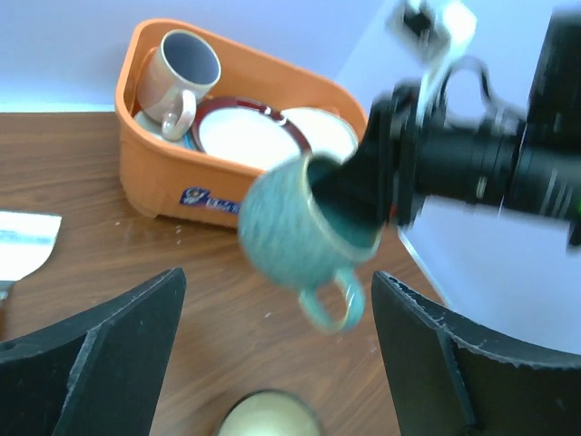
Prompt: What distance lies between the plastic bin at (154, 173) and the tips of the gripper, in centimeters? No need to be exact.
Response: About 33 cm.

